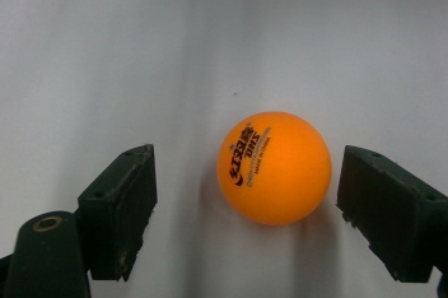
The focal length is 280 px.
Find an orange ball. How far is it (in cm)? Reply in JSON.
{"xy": [274, 163], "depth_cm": 8.5}
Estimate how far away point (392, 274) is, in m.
0.07
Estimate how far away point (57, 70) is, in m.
0.15
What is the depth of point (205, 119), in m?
0.14
